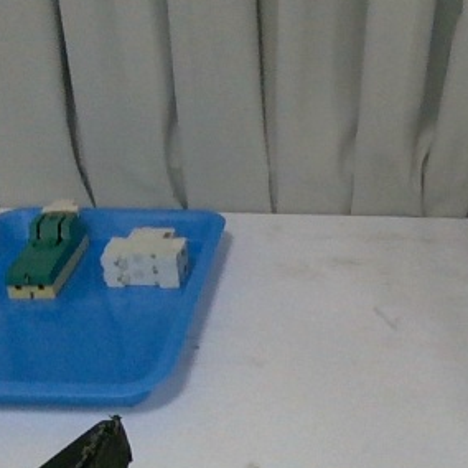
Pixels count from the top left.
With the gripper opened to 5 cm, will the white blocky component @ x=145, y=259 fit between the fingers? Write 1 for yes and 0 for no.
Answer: 0
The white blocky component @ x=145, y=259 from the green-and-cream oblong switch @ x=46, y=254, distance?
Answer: ~10 cm
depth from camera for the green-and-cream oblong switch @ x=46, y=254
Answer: ~65 cm
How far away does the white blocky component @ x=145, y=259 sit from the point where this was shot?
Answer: ~64 cm
